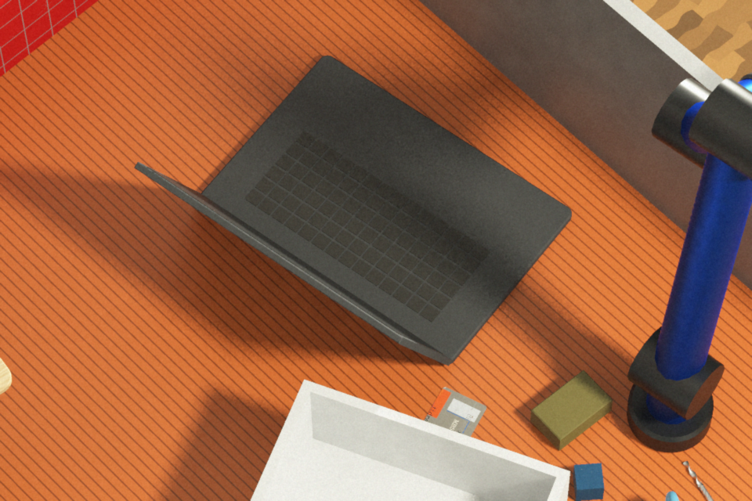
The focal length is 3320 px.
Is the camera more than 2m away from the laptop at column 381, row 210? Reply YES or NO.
YES.
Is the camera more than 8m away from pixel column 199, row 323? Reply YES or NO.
NO.
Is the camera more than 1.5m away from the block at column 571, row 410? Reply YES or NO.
YES.
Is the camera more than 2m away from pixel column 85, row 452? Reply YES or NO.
YES.
